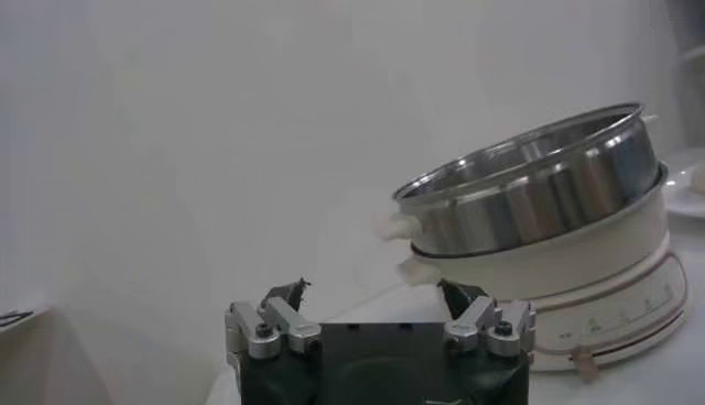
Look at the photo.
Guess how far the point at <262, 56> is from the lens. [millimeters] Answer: Roughly 692 mm from the viewpoint.
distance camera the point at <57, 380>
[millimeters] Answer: Maybe 672 mm.
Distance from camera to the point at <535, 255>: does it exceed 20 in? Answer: no
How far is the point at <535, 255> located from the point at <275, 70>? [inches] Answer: Around 22.7 in, point to point.
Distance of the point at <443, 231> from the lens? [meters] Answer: 0.377 m from the camera.
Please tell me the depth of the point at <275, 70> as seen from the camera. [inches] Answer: 27.5 in or so.
